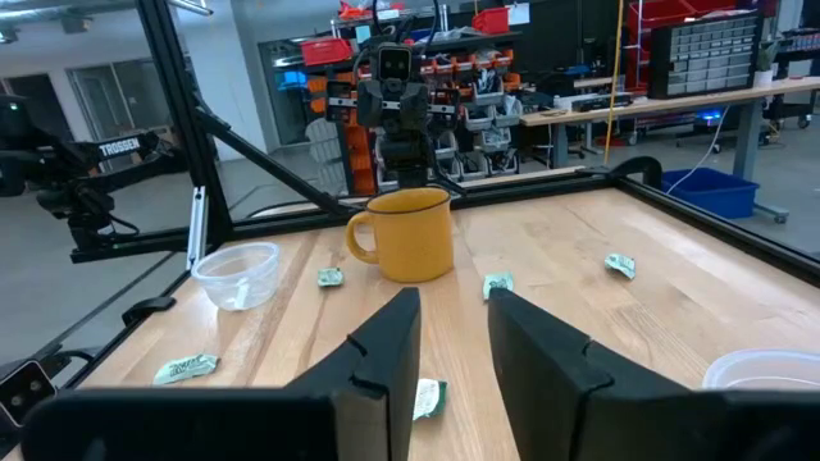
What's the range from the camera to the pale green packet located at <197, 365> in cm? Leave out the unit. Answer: 40.1
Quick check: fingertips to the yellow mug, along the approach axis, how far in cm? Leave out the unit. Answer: 35.7
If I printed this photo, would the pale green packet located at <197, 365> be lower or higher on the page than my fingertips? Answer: lower
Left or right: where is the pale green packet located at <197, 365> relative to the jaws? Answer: left
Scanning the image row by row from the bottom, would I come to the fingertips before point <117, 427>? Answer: no
